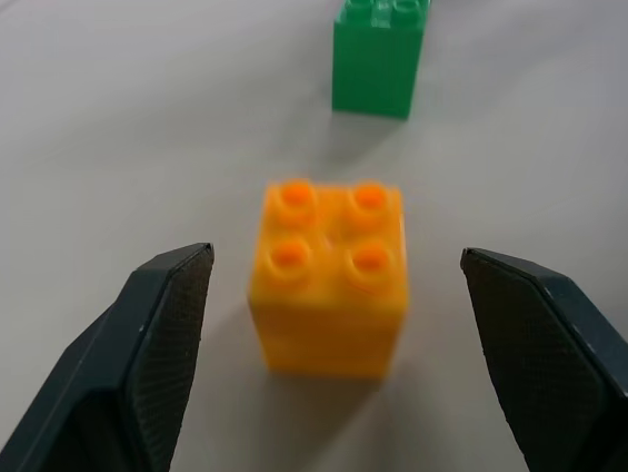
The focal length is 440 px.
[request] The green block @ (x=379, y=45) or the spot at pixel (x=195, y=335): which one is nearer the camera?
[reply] the spot at pixel (x=195, y=335)
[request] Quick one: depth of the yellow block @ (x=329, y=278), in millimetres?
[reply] approx. 85 millimetres
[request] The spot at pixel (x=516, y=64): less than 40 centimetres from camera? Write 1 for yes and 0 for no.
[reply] 1
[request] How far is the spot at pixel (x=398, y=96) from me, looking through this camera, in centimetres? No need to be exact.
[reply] approx. 16 centimetres
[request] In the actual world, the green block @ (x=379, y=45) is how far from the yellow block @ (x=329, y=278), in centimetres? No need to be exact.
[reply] approx. 10 centimetres
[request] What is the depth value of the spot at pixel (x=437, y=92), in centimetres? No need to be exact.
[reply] approx. 17 centimetres
